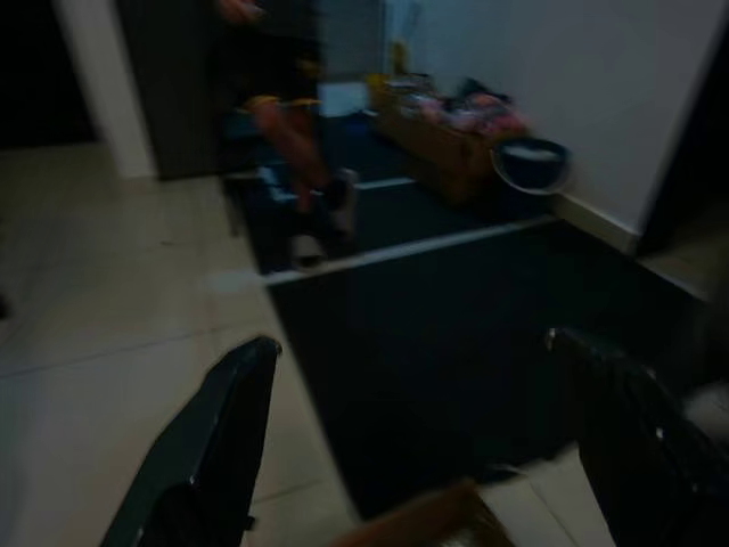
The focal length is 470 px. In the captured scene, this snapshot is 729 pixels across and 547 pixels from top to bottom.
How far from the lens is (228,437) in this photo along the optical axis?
0.263ft

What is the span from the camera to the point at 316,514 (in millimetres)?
868

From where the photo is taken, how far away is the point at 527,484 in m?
0.914

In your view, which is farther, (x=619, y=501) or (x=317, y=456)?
(x=317, y=456)

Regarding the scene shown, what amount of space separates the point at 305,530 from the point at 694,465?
0.910 meters

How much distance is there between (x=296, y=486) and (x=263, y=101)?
3.219 feet

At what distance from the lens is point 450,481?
915mm

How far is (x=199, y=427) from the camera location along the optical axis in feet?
0.248

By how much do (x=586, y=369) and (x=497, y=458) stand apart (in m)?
0.961

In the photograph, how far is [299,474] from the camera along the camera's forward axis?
92.5 centimetres

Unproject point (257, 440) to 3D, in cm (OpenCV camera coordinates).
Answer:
(-2.3, 3.4, 9.6)

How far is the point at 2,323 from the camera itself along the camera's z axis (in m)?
1.243

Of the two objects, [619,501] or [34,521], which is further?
[34,521]

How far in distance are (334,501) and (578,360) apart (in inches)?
35.41

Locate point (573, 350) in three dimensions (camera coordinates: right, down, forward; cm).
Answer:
(4.2, 1.6, 9.7)

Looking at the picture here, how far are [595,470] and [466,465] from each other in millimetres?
932

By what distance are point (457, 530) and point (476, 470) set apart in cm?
16.7

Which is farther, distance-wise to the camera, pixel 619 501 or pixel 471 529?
pixel 471 529

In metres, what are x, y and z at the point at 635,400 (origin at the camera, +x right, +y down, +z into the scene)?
(0.044, 0.021, 0.078)

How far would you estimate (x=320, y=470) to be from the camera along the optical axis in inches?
36.76

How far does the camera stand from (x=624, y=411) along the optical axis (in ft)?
0.263
